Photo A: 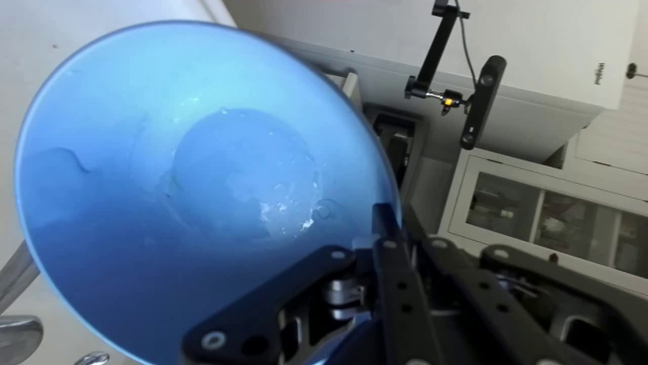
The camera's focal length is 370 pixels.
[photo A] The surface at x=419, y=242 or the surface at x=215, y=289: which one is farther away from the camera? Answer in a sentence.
Depth comparison of the surface at x=419, y=242 and the surface at x=215, y=289: the farther is the surface at x=215, y=289.

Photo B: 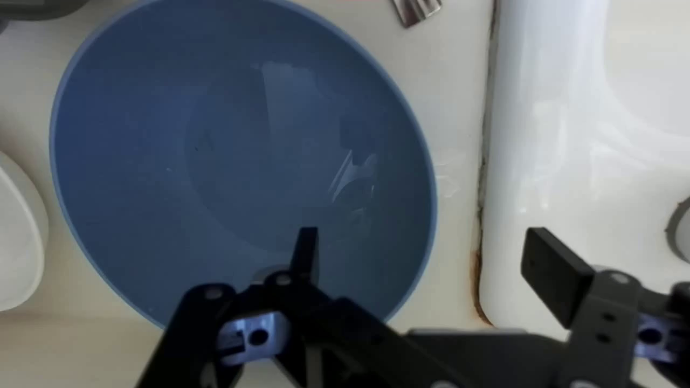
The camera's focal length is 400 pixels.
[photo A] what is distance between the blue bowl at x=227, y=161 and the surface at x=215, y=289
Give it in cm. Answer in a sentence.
A straight line from the blue bowl at x=227, y=161 to the surface at x=215, y=289 would be 7.3 cm long.

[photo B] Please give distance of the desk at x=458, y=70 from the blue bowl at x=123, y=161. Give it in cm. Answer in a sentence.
From the desk at x=458, y=70 to the blue bowl at x=123, y=161 it is 17.2 cm.

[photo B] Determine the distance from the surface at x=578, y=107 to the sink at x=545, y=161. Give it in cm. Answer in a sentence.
The segment joining the surface at x=578, y=107 and the sink at x=545, y=161 has a length of 2.8 cm.

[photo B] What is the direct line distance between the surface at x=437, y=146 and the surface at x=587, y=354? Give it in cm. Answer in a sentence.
A straight line from the surface at x=437, y=146 to the surface at x=587, y=354 would be 14.2 cm long.

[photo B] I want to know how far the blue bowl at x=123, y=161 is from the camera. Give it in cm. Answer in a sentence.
Measured from the camera, the blue bowl at x=123, y=161 is 19.8 cm away.

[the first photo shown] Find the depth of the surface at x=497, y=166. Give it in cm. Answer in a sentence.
Looking through the camera, the surface at x=497, y=166 is about 215.6 cm away.

